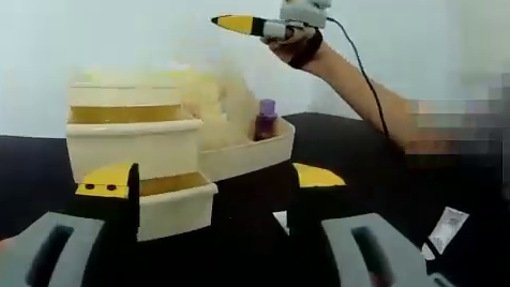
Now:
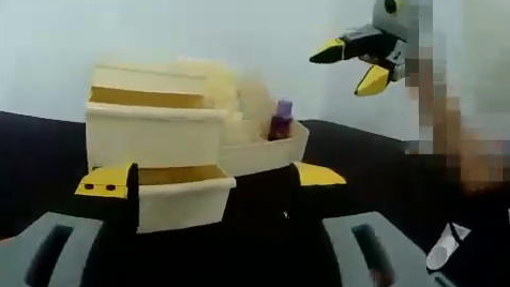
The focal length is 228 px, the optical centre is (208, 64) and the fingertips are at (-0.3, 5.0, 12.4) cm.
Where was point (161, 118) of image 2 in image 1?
[139, 132]
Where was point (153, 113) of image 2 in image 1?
[131, 128]
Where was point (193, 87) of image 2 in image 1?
[168, 97]
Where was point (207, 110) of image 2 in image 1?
[181, 121]
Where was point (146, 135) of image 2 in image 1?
[126, 151]
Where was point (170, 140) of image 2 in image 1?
[149, 153]
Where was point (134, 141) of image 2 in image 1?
[115, 158]
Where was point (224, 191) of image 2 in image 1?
[207, 197]
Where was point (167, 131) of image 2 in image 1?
[144, 144]
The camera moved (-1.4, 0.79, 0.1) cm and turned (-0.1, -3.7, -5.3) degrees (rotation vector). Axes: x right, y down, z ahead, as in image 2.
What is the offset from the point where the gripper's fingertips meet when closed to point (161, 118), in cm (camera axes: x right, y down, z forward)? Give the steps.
Same point in image 1: (139, 132)
Lens distortion: too large to triangulate
Depth by eye ≈ 18.2 cm
Right of the camera ≈ -3.9 cm
Down from the camera ≈ 4.5 cm
Offset = (right, down, depth) - fingertips = (-3.9, 4.5, 18.2) - (-0.3, 5.0, 12.4) = (-3.6, -0.5, 5.8) cm
Between the fingers? no
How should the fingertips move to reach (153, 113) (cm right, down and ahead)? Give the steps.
Same point in image 1: (131, 128)
Lens distortion: too large to triangulate
Depth by eye ≈ 17.9 cm
Right of the camera ≈ -4.5 cm
Down from the camera ≈ 4.1 cm
Offset = (right, down, depth) - fingertips = (-4.5, 4.1, 17.9) - (-0.3, 5.0, 12.4) = (-4.2, -0.9, 5.5) cm
Between the fingers? no
